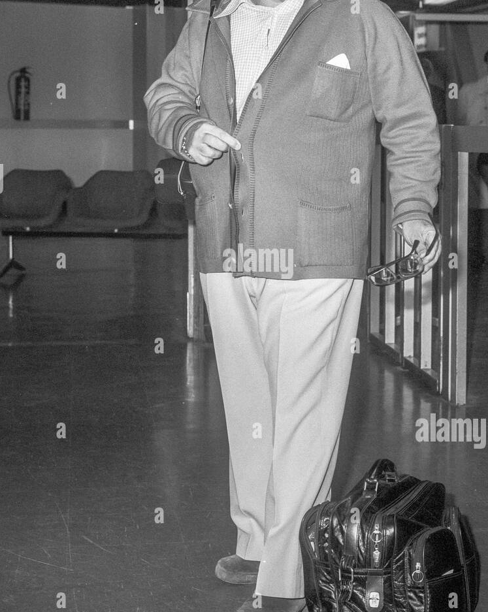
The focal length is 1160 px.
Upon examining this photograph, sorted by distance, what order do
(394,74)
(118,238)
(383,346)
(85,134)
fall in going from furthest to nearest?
1. (85,134)
2. (118,238)
3. (383,346)
4. (394,74)

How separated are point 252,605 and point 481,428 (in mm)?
1991

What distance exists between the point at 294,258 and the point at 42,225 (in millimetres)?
5835

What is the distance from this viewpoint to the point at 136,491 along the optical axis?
3550 millimetres

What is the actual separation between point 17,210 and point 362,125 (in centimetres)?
601

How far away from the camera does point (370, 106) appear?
2.50 metres

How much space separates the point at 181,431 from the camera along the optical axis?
4286 millimetres

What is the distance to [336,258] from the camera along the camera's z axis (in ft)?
8.01

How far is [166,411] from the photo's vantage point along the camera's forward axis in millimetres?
4611

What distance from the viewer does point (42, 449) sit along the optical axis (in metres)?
4.02

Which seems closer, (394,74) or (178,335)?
(394,74)

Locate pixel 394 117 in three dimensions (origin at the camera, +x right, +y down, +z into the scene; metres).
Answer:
(0.32, -0.40, 2.46)

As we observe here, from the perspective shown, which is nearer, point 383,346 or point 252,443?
point 252,443

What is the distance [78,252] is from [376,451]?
7196mm

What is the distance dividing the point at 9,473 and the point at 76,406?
96 centimetres

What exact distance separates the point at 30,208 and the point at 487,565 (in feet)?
19.3

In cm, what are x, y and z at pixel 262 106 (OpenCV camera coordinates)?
(4, -42, 243)

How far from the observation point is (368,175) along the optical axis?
8.27 feet

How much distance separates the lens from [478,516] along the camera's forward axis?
329 centimetres

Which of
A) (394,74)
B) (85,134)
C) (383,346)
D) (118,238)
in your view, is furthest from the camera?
(85,134)

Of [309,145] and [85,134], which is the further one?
[85,134]

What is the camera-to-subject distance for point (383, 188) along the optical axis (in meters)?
5.88

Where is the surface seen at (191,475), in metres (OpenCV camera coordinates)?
(-0.17, 0.54, 3.72)
